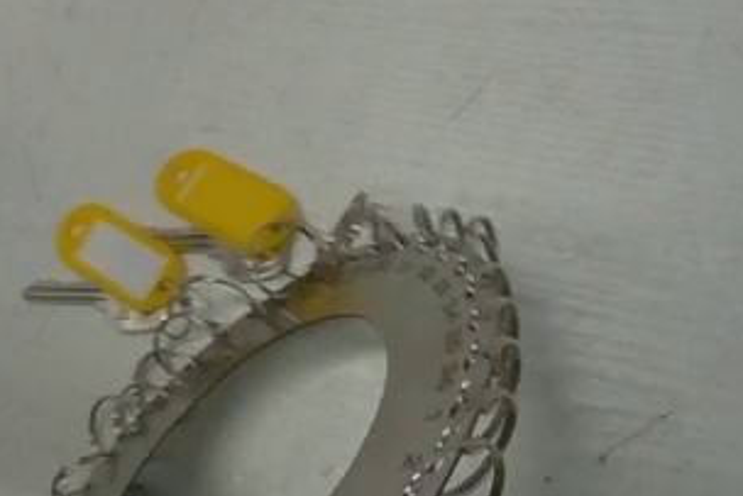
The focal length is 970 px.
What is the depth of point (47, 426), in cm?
28.1
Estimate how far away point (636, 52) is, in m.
0.24
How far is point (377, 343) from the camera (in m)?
0.25
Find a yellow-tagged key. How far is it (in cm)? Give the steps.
Pixel: (108, 248)
Edges: (100, 287), (138, 227)
Size in the image = sqrt((138 - 100)^2 + (287 - 227)^2) = 71 px
Actual size: about 2.1 cm
Depth = focal length * actual size / size in the image = 970 * 2.1 / 71 = 28.7 cm
